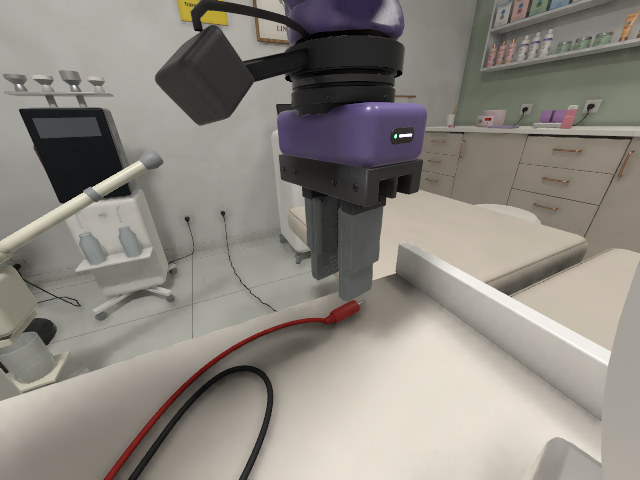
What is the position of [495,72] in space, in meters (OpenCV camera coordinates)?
(1.635, -1.561, 2.304)

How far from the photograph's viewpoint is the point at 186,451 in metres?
0.145

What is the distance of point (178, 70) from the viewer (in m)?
0.083

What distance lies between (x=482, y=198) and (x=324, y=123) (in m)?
2.436

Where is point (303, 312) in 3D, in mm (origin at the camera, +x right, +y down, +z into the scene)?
(-16, 72, 247)

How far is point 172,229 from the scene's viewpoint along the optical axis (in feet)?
6.434

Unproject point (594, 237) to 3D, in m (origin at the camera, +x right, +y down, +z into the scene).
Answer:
(1.707, -0.016, 1.538)

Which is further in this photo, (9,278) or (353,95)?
(9,278)

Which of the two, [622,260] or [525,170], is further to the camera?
[525,170]

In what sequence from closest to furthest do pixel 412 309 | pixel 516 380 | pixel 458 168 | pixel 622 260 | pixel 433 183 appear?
pixel 516 380 < pixel 412 309 < pixel 622 260 < pixel 458 168 < pixel 433 183

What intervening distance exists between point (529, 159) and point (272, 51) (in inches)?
78.64

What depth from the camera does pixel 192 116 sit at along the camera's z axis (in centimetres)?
10.2

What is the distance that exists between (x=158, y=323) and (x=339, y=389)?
151.7cm

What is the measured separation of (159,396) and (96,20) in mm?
2134

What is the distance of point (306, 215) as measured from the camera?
202mm

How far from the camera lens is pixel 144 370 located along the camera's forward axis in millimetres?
193

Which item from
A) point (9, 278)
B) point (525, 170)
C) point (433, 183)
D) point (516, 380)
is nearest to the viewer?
point (516, 380)

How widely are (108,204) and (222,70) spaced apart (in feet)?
5.152

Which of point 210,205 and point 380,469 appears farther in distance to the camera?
point 210,205

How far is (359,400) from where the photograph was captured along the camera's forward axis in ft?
0.552

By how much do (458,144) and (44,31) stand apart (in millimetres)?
2866

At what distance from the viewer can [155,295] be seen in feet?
5.159

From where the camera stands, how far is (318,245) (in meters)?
0.202
